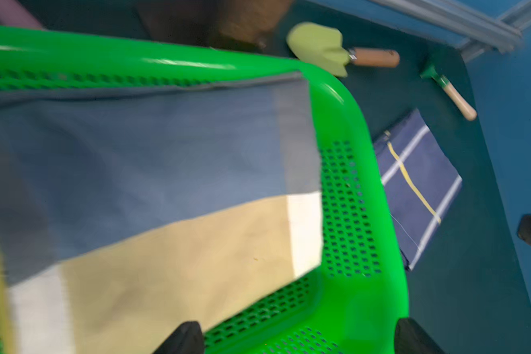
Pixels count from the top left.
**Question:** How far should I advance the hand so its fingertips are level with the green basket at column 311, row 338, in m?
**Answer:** 0.094 m

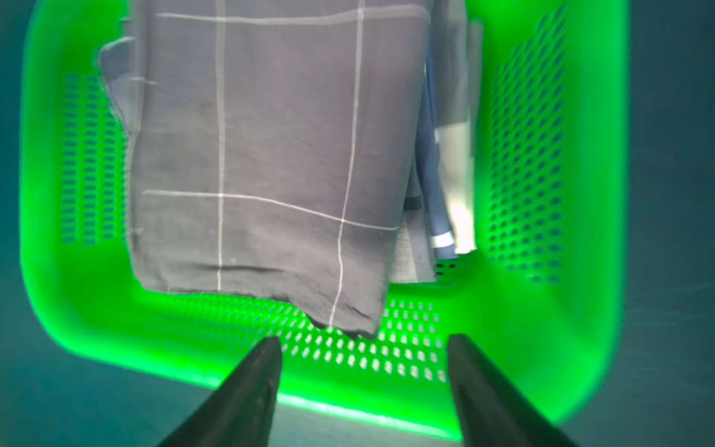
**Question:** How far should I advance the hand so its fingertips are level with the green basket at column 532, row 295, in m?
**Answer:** 0.040 m

